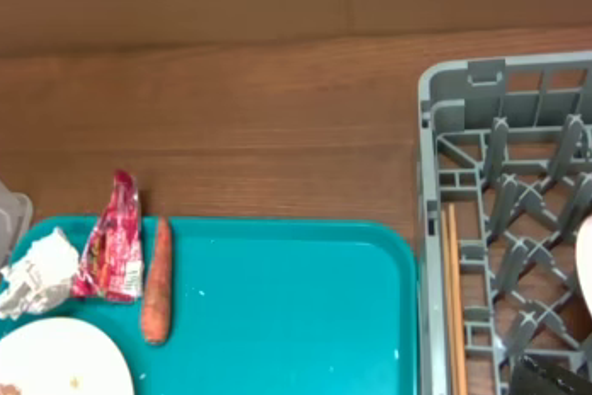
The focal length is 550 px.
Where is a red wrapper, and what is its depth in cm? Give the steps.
Pixel: (113, 261)
Edge pixels: (105, 296), (124, 172)
Apparent size = sqrt((124 - 105)^2 + (296 - 172)^2) = 125 px
Physical size ≈ 12.5 cm
Distance = focal length * physical size / apparent size = 550 * 12.5 / 125 = 55.0 cm
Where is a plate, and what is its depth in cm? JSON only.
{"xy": [55, 358], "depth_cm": 51.2}
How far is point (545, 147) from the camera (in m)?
0.50
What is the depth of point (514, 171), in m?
0.49
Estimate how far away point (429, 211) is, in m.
0.40
